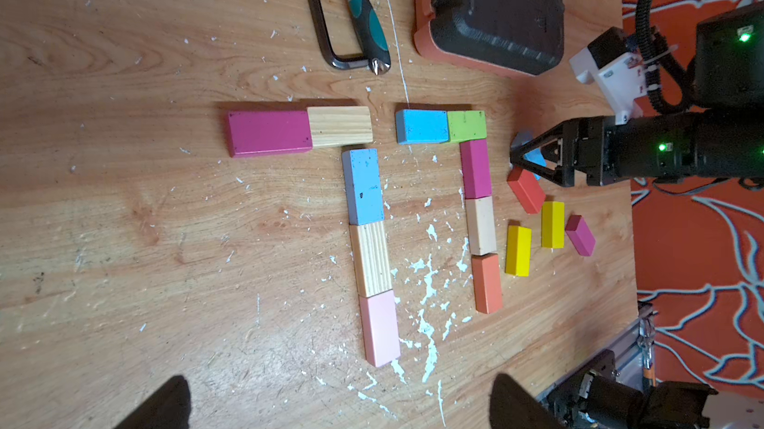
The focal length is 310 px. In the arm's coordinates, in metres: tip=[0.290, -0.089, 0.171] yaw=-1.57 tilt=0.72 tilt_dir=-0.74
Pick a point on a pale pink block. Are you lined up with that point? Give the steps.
Pale pink block: at (379, 306)
Spot straight below the gripper: (233, 297)
Offset right in the image ≈ 0.124 m
Offset up in the image ≈ -0.019 m
Image right, in the arm's axes = (cos(yaw), sin(yaw)) = (cos(-1.57), sin(-1.57)) = (0.001, -1.000)
Image up, in the arm's axes = (-sin(yaw), cos(yaw)) = (1.000, 0.001)
Move = offset right · image right + offset up · image up = 0.124 · (0.001, -1.000) + (-0.019) · (1.000, 0.001) = (-0.019, -0.124) m
Target = tip + move = (0.290, -0.089) + (-0.019, -0.124) = (0.271, -0.213) m
Length of the move = √((-0.019)² + (-0.124)²) = 0.125 m
Lined up (within 0.02 m)? 0.125 ≥ 0.02, so no
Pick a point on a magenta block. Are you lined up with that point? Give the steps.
Magenta block: at (475, 150)
Spot straight below the gripper: (233, 297)
Offset right in the image ≈ 0.252 m
Offset up in the image ≈ 0.126 m
Image right, in the arm's axes = (cos(yaw), sin(yaw)) = (cos(-1.57), sin(-1.57)) = (0.001, -1.000)
Image up, in the arm's axes = (-sin(yaw), cos(yaw)) = (1.000, 0.001)
Move = offset right · image right + offset up · image up = 0.252 · (0.001, -1.000) + 0.126 · (1.000, 0.001) = (0.126, -0.252) m
Target = tip + move = (0.290, -0.089) + (0.126, -0.252) = (0.416, -0.341) m
Length of the move = √(0.126² + (-0.252)²) = 0.282 m
Lined up (within 0.02 m)? 0.282 ≥ 0.02, so no
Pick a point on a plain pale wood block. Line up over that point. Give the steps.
Plain pale wood block: at (339, 125)
Spot straight below the gripper: (233, 297)
Offset right in the image ≈ 0.080 m
Offset up in the image ≈ 0.126 m
Image right, in the arm's axes = (cos(yaw), sin(yaw)) = (cos(-1.57), sin(-1.57)) = (0.001, -1.000)
Image up, in the arm's axes = (-sin(yaw), cos(yaw)) = (1.000, 0.001)
Move = offset right · image right + offset up · image up = 0.080 · (0.001, -1.000) + 0.126 · (1.000, 0.001) = (0.126, -0.080) m
Target = tip + move = (0.290, -0.089) + (0.126, -0.080) = (0.416, -0.169) m
Length of the move = √(0.126² + (-0.080)²) = 0.149 m
Lined up already (within 0.02 m)? 0.149 ≥ 0.02, so no
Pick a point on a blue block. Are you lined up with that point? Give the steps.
Blue block: at (357, 159)
Spot straight below the gripper: (233, 297)
Offset right in the image ≈ 0.098 m
Offset up in the image ≈ 0.101 m
Image right, in the arm's axes = (cos(yaw), sin(yaw)) = (cos(-1.57), sin(-1.57)) = (0.001, -1.000)
Image up, in the arm's axes = (-sin(yaw), cos(yaw)) = (1.000, 0.001)
Move = offset right · image right + offset up · image up = 0.098 · (0.001, -1.000) + 0.101 · (1.000, 0.001) = (0.101, -0.098) m
Target = tip + move = (0.290, -0.089) + (0.101, -0.098) = (0.391, -0.187) m
Length of the move = √(0.101² + (-0.098)²) = 0.141 m
Lined up (within 0.02 m)? 0.141 ≥ 0.02, so no
